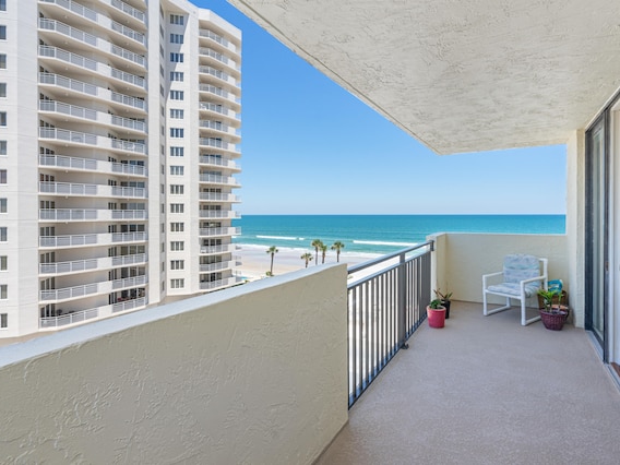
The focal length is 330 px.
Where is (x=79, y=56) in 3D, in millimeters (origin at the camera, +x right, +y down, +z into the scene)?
(-10068, -7696, 14965)

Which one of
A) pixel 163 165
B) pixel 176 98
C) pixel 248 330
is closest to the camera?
pixel 248 330

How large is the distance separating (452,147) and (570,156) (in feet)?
4.48

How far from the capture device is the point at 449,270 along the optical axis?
4.80 metres

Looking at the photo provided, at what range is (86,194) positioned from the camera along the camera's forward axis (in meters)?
13.6

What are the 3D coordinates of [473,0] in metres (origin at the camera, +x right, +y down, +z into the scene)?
(0.68, -0.96, 1.36)

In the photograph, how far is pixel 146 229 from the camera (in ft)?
55.6

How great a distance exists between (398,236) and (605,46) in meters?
26.1

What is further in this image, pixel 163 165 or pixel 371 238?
pixel 371 238

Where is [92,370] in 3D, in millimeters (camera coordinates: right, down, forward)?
(-457, 291, 719)

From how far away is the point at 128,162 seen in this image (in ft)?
58.8

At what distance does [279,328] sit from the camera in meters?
1.33

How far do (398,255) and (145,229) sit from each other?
652 inches

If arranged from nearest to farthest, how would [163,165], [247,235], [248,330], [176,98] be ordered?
[248,330] < [163,165] < [176,98] < [247,235]

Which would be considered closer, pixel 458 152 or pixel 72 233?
pixel 458 152

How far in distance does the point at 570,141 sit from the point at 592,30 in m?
2.84

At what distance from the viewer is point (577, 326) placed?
138 inches

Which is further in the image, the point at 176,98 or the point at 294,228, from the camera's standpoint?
the point at 294,228

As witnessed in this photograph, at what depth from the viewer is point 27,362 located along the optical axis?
2.02ft

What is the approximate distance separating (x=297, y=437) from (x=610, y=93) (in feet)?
10.4

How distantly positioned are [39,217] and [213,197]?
527 inches

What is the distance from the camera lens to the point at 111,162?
16699 millimetres

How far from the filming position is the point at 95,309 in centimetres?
1587
